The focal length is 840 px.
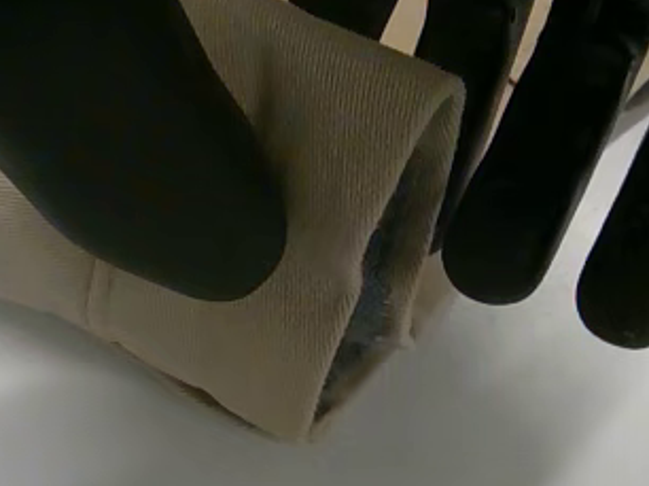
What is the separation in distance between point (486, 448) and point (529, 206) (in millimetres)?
67

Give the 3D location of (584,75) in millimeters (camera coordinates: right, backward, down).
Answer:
(40, -130, -26)

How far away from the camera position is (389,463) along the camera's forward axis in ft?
0.540

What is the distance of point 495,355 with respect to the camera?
0.645ft

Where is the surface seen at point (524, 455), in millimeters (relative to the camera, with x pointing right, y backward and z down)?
(44, -178, 46)

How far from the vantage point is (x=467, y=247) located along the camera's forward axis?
133 mm

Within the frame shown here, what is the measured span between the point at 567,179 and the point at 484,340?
0.076 metres

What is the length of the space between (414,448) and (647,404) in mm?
70

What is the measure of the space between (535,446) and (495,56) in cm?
8.5

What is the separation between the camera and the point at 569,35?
5.18 inches

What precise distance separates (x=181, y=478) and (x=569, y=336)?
0.361 ft

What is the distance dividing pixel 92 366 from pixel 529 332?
10.6 centimetres

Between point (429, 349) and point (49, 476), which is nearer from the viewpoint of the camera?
point (49, 476)

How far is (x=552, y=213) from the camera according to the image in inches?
5.13

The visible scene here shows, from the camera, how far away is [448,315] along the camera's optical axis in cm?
20.1

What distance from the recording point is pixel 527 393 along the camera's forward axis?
0.628 feet

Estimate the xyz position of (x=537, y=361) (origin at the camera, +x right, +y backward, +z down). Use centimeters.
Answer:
(5.2, -20.0, 2.9)

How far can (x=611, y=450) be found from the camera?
7.35 inches

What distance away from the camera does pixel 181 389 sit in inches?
6.33
